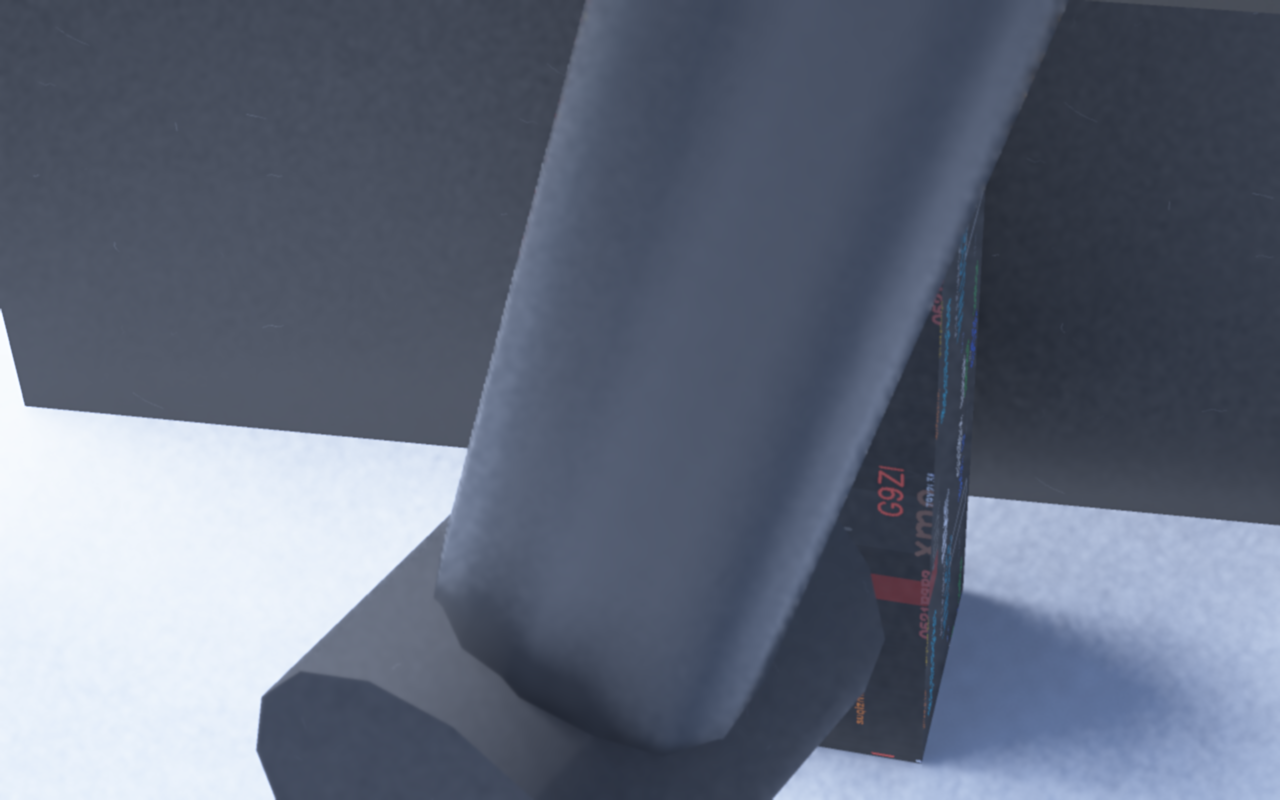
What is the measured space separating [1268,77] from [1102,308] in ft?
0.28

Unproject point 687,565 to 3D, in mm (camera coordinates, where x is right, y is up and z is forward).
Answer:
(7, -24, 436)

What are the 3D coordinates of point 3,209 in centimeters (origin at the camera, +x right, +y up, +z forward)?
(-17.5, 5.2, 81.0)

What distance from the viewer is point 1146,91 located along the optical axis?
28.25 inches

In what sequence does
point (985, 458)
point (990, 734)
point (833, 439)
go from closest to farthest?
point (833, 439), point (990, 734), point (985, 458)

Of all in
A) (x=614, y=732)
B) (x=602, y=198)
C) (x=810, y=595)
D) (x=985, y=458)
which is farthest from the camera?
(x=985, y=458)

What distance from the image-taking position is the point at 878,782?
74.9cm

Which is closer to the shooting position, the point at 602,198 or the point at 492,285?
the point at 602,198

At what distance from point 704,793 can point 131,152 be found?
356mm

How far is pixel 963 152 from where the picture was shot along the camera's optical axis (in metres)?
0.37

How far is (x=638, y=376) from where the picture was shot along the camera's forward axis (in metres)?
0.41

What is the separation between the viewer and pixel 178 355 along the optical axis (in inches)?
32.98

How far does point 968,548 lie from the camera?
80.7 cm

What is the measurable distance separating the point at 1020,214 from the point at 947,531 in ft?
0.28

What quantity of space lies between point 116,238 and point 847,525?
235 mm

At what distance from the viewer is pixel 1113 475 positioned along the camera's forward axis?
0.81m

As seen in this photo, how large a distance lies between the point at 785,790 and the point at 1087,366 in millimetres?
139

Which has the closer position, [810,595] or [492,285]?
[810,595]

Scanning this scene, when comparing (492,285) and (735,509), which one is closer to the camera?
(735,509)

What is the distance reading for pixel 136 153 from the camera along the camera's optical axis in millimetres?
788

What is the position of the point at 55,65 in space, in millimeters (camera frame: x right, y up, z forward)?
(-153, 87, 772)

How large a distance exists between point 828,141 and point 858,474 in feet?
1.08

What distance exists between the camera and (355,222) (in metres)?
0.79
